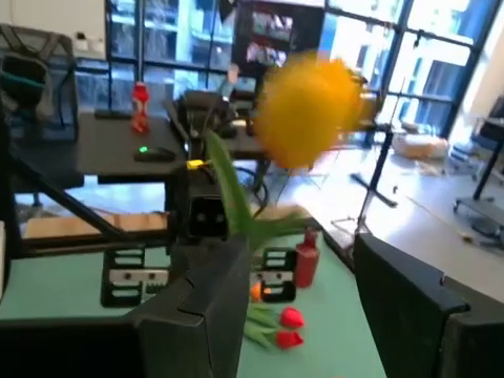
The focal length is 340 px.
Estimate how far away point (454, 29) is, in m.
4.697
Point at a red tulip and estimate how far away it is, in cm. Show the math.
Pixel: (288, 339)
Edge pixels: (276, 340), (302, 340)
Apparent size = 302 - 276 = 26 px
Actual size ~ 4.7 cm
Depth = focal length * actual size / apparent size = 340 * 4.7 / 26 = 61.5 cm
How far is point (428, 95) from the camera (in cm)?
502.9
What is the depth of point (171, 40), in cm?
330.3
